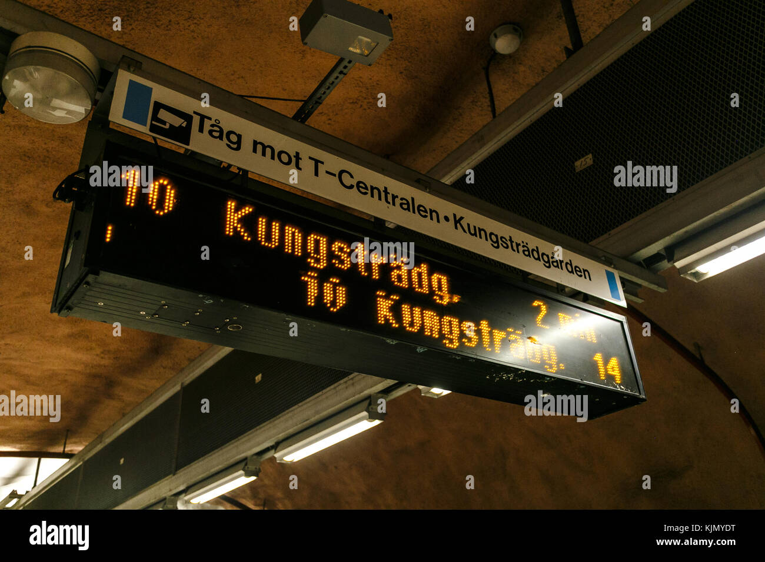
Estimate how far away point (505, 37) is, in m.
4.14
